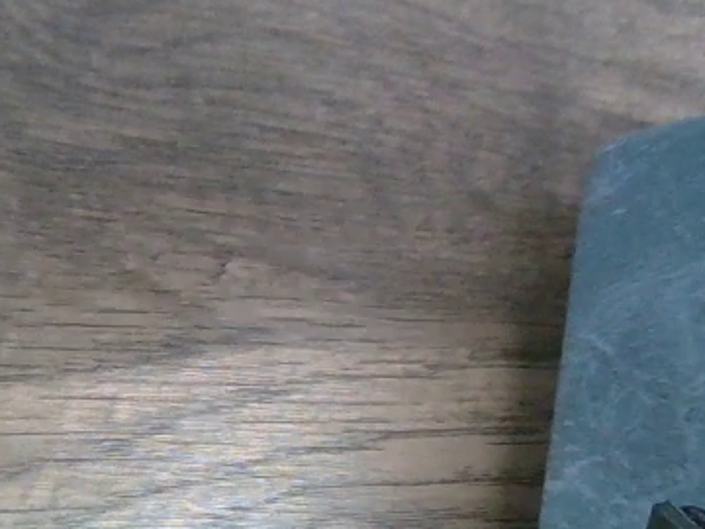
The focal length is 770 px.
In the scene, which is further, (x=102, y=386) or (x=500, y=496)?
(x=500, y=496)

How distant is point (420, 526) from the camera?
0.16 metres

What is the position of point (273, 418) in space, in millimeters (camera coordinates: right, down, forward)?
(-16, 31, 152)

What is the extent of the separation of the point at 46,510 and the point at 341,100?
98mm

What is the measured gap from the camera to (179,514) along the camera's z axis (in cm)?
14.6

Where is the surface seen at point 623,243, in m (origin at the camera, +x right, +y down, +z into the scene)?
(0.047, -0.004, 0.139)

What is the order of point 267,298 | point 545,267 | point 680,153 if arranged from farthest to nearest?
point 545,267
point 267,298
point 680,153

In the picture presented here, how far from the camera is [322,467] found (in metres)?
0.16

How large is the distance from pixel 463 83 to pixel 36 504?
0.395 feet

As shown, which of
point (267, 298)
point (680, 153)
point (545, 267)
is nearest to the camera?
point (680, 153)

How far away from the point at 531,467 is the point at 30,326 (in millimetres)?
110

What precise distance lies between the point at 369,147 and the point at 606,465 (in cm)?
7.5

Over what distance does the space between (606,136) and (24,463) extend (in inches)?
5.55

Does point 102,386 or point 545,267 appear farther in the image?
point 545,267

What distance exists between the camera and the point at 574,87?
17.6cm

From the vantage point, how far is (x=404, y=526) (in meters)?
0.16

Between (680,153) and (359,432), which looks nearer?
(680,153)

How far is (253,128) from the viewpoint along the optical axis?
5.96 inches

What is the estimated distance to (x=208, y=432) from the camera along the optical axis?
0.15 meters

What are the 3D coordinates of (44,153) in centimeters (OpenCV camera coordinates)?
(-5.7, -2.0, 13.8)

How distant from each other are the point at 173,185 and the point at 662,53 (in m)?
0.12

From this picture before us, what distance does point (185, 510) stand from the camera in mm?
146

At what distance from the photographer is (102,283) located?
142mm
